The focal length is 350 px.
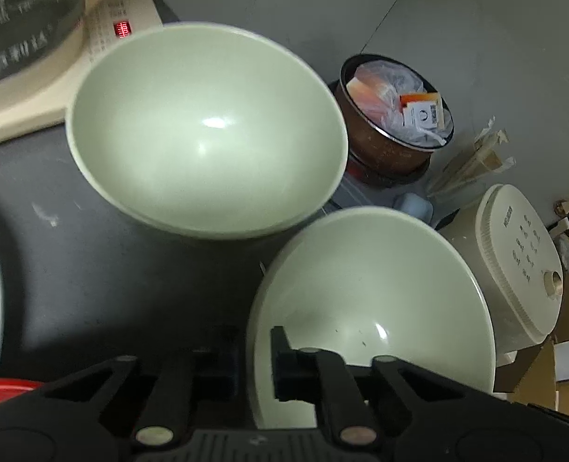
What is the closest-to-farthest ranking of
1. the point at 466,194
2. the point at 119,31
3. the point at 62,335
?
the point at 62,335 → the point at 119,31 → the point at 466,194

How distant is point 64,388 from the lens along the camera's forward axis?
6.7cm

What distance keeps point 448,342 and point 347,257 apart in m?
0.081

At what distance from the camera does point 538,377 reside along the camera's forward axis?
22.43 inches

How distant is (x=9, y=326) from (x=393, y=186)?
1.971 ft

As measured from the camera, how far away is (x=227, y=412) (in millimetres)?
176

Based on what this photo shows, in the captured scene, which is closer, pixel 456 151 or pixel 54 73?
pixel 54 73

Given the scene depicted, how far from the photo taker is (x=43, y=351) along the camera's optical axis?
0.151m

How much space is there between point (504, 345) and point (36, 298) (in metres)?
0.463

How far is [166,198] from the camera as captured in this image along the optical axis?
0.695ft

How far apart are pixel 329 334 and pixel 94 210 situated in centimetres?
16.7

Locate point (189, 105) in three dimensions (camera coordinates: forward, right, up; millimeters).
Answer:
(215, -62, 85)

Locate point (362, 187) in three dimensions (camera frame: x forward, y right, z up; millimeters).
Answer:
(603, 140, 77)

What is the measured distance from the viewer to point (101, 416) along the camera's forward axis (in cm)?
5.8

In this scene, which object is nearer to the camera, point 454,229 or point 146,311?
point 146,311

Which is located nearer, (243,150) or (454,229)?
(243,150)

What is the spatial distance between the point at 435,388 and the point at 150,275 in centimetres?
16.6

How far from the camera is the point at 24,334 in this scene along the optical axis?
0.493 ft

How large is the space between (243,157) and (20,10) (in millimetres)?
177

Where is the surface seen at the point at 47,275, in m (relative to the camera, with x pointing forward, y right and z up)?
(0.169, -0.140, -0.025)

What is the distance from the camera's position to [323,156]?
0.187m

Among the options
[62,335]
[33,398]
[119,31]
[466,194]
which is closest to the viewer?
[33,398]

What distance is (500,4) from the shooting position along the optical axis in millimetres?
445
